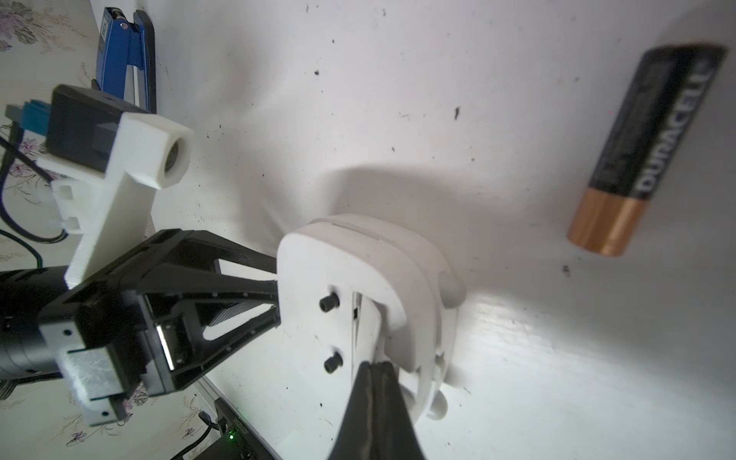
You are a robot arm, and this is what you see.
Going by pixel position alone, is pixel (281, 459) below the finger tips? yes
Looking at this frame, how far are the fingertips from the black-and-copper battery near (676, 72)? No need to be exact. 4 in
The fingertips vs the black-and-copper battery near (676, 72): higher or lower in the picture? lower
